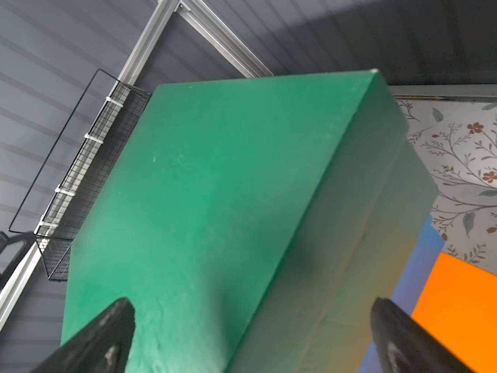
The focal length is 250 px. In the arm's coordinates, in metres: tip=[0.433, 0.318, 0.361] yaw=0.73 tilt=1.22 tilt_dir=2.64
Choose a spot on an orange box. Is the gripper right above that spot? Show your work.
Orange box: at (486, 317)
Going straight down, the gripper lands at: (257, 313)
Error right in the image ≈ 0.056 m
Error up in the image ≈ 0.017 m
Image right, in the arm's axes = (cos(yaw), sin(yaw)) = (cos(0.73), sin(0.73)) = (0.745, 0.667)
Image up, in the arm's axes = (-sin(yaw), cos(yaw)) = (-0.667, 0.745)
Move = error right * image right + error up * image up = 0.056 * (0.745, 0.667) + 0.017 * (-0.667, 0.745) = (0.030, 0.050) m
New position = tip + move = (0.433, 0.318) + (0.030, 0.050) = (0.463, 0.368) m
Distance to move = sqrt(0.030^2 + 0.050^2) = 0.058 m
Lined up (within 0.02 m)? 0.058 >= 0.02, so no
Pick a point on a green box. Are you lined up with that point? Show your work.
Green box: at (255, 221)
Going straight down, the gripper lands at: (257, 313)
Error right in the image ≈ 0.004 m
Error up in the image ≈ 0.033 m
Image right, in the arm's axes = (cos(yaw), sin(yaw)) = (cos(0.73), sin(0.73)) = (0.745, 0.667)
Image up, in the arm's axes = (-sin(yaw), cos(yaw)) = (-0.667, 0.745)
Move = error right * image right + error up * image up = 0.004 * (0.745, 0.667) + 0.033 * (-0.667, 0.745) = (-0.019, 0.027) m
New position = tip + move = (0.433, 0.318) + (-0.019, 0.027) = (0.414, 0.345) m
Distance to move = sqrt((-0.019)^2 + 0.027^2) = 0.033 m
Lined up (within 0.02 m)? 0.033 >= 0.02, so no
